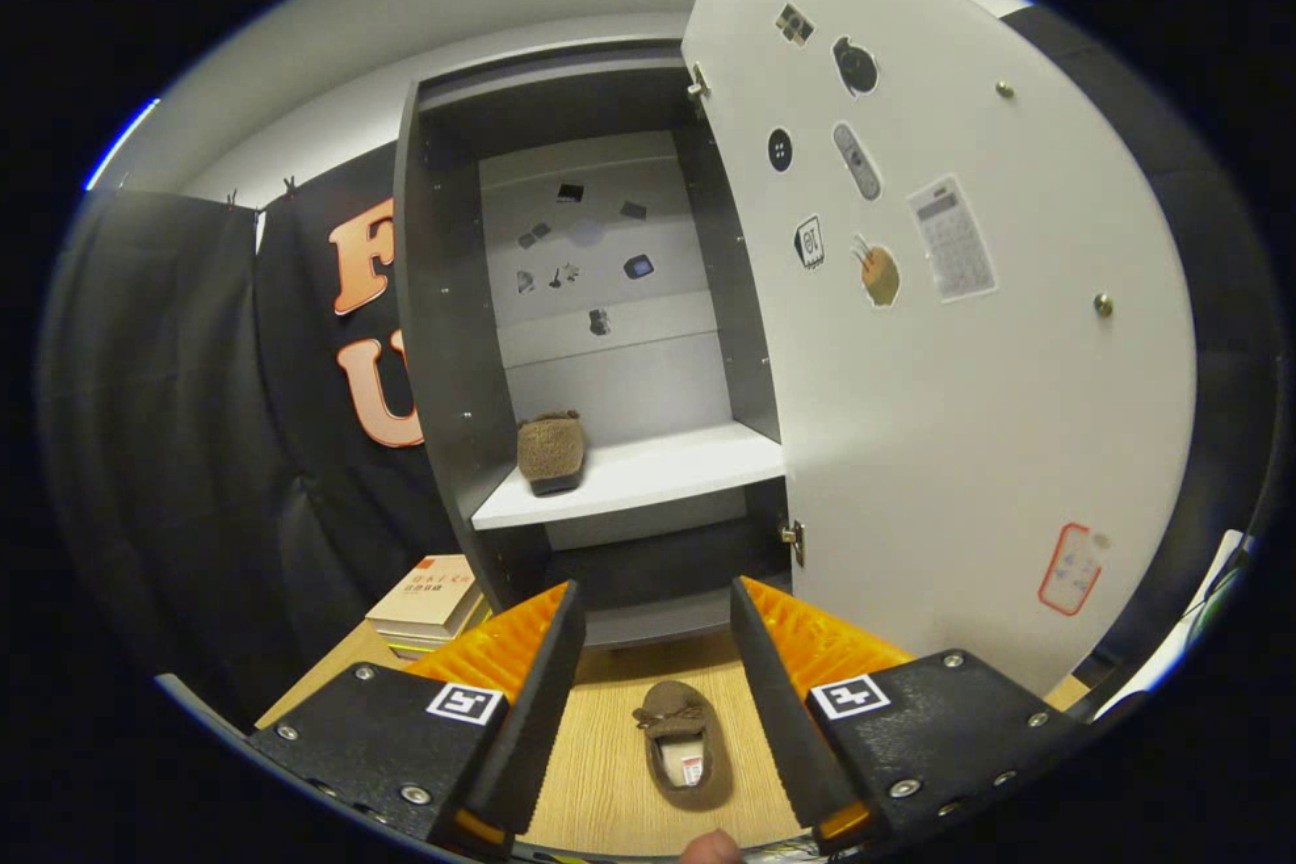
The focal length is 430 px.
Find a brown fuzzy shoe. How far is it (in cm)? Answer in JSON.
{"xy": [549, 435], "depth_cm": 42.8}
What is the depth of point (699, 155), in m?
0.506
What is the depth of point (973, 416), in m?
0.158
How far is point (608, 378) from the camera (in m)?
0.653
